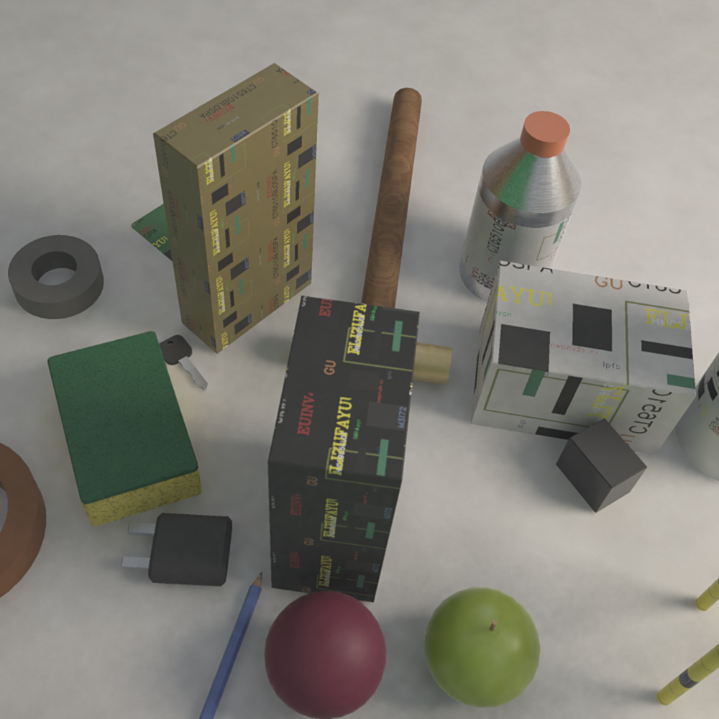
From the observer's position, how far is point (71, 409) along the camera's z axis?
56.6 centimetres

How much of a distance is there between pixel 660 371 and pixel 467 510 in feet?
0.492

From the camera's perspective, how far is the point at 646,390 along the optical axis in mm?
563

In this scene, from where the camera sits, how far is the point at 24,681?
0.509m

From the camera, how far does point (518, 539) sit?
0.578 metres

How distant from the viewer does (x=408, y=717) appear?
0.512 metres

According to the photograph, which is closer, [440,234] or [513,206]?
[513,206]

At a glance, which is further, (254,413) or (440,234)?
(440,234)

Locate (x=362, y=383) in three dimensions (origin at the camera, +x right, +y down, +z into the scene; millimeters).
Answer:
(2, 12, 444)

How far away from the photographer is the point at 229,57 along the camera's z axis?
83.1cm

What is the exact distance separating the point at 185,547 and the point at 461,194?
14.80 inches

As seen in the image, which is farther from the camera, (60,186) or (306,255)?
(60,186)

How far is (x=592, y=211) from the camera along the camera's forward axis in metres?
0.751

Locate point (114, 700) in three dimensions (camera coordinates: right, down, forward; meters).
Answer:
(-0.137, 0.190, 0.506)

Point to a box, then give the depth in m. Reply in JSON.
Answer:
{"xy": [339, 446], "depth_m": 0.423}

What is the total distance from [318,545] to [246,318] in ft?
0.688

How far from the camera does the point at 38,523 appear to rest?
1.786 feet

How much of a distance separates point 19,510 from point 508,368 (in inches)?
12.14
